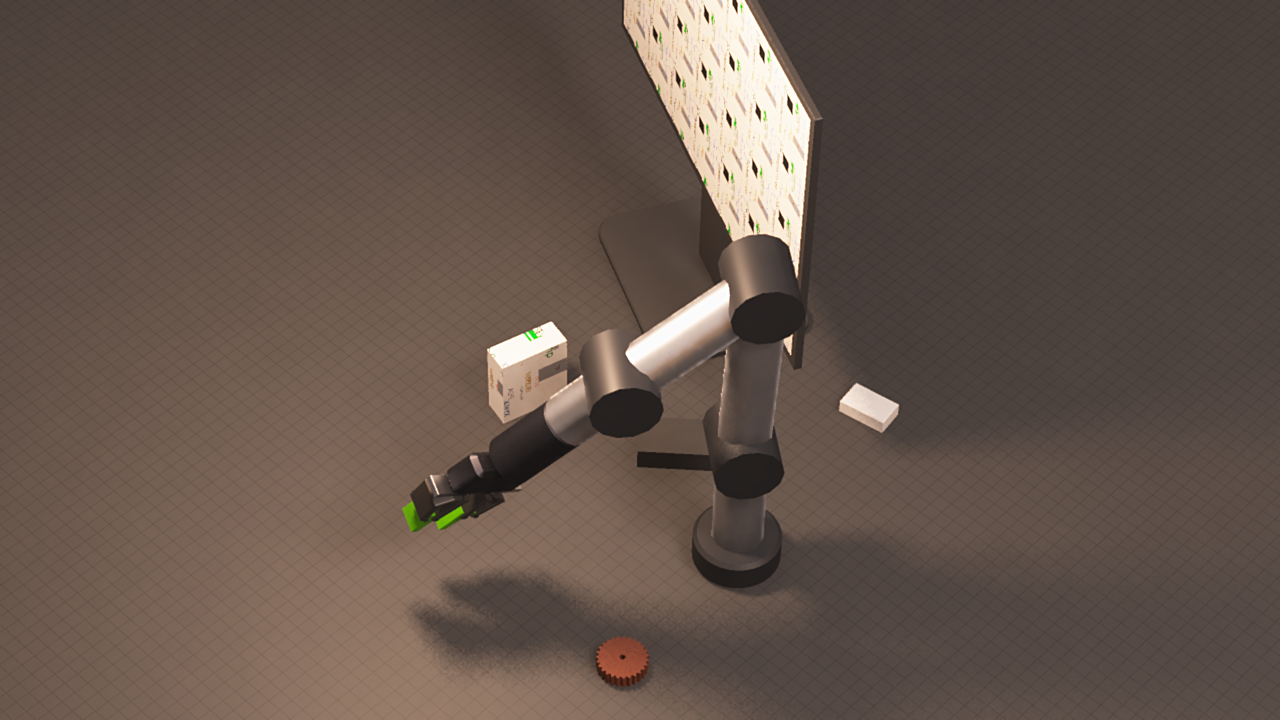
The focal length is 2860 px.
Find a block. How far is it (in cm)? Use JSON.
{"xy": [869, 407], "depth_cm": 283.9}
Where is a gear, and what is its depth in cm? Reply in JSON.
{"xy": [622, 661], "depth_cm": 262.6}
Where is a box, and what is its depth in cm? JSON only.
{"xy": [526, 371], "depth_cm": 280.2}
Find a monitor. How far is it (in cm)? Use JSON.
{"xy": [729, 148], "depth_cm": 275.3}
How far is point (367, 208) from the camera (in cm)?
304.2
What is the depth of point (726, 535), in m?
2.673
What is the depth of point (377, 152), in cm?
310.1
